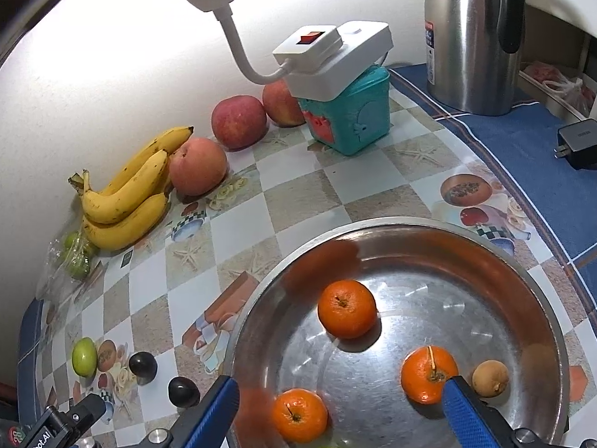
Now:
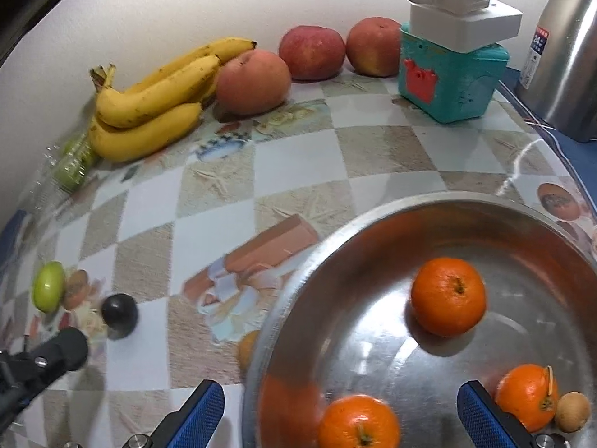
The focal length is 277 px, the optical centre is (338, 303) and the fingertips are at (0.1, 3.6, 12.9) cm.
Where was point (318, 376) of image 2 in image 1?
[270, 382]
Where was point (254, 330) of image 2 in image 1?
[223, 360]
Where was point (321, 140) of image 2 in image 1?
[254, 205]
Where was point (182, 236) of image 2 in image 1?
[174, 303]
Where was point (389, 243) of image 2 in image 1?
[303, 280]
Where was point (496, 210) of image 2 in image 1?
[381, 230]
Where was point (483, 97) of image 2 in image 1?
[377, 119]
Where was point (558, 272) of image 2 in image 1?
[457, 261]
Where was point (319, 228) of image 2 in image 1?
[260, 278]
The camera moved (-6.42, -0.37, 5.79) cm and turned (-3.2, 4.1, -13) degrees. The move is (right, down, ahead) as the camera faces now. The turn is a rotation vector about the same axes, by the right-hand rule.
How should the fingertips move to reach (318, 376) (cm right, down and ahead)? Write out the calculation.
Match in image 1: (270, 382)
Lens distortion: small
With the camera's turn undone = (270, 382) rotated by (3.2, -4.1, 13) degrees = (235, 348)
Parallax in x = 235 − 318 = -83 px
Pixels from centre = 235 − 338 = -103 px
Depth = (focal length × move right − pixels from centre × move ahead) / parallax = (277 × (-6.42) − (-103) × 5.79) / (-83) = (-1778.34 − (-596.37)) / (-83) = -1181.97 / (-83) = 14.2 cm
Right of the camera = (x − centre x) × depth / focal length = (318 − 338) × 14.2 / 277 = -1.0 cm
Down from the camera = (y − centre y) × depth / focal length = (376 − 303) × 14.2 / 277 = 3.7 cm
From the fingertips = (right, down, depth) − fingertips = (-1.0, 3.7, 14.2) − (0.1, 3.6, 12.9) = (-1.1, 0.1, 1.3) cm
Between the fingers? maybe
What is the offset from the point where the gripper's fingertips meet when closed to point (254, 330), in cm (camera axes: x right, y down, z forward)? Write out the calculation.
Match in image 1: (223, 360)
Lens distortion: too large to triangulate
Estimated depth ≈ 15.2 cm
Right of the camera ≈ -4.8 cm
Down from the camera ≈ 1.5 cm
From the fingertips = (right, down, depth) − fingertips = (-4.8, 1.5, 15.2) − (0.1, 3.6, 12.9) = (-4.9, -2.1, 2.3) cm
Between the fingers? no
